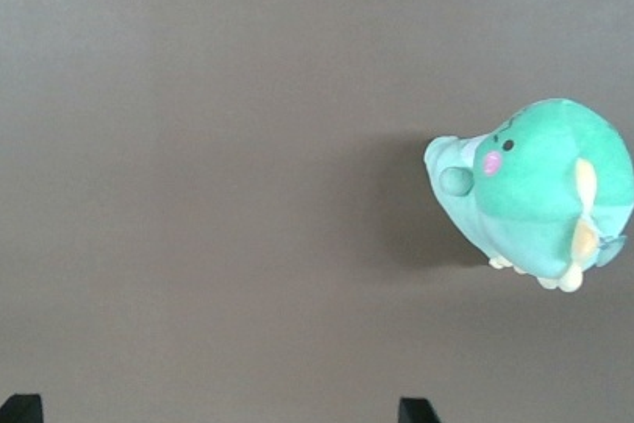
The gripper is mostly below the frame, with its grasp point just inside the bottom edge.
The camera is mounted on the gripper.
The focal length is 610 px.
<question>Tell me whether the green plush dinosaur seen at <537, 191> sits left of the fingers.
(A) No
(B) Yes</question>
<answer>A</answer>
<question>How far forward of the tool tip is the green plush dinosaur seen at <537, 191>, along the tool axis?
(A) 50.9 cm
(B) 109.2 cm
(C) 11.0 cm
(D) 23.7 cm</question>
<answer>D</answer>
